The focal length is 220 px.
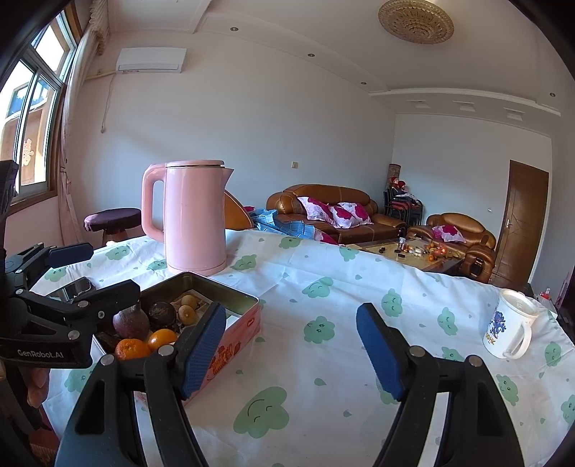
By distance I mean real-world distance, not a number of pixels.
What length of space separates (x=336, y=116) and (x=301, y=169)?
1.159 metres

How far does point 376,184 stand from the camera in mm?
4061

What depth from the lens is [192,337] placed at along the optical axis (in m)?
0.084

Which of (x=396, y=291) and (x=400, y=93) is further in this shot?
(x=400, y=93)

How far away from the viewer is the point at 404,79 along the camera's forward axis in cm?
245.0

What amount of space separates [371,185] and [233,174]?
8.884ft

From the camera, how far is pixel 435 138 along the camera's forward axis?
3285mm

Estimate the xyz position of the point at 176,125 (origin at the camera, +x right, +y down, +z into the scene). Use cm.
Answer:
(-125.8, -134.2, 192.9)

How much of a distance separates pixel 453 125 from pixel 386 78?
1656 millimetres

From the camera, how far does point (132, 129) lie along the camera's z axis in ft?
5.418

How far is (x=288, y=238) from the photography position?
0.516 m

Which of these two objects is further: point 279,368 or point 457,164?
point 457,164

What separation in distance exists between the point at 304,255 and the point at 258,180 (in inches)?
96.75

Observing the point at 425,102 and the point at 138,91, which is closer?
the point at 138,91

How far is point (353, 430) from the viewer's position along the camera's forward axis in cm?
15.0

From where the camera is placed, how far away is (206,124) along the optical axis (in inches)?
83.52

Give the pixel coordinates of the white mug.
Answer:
[509, 325]

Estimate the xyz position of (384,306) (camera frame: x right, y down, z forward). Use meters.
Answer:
(0.175, 0.109, 0.373)
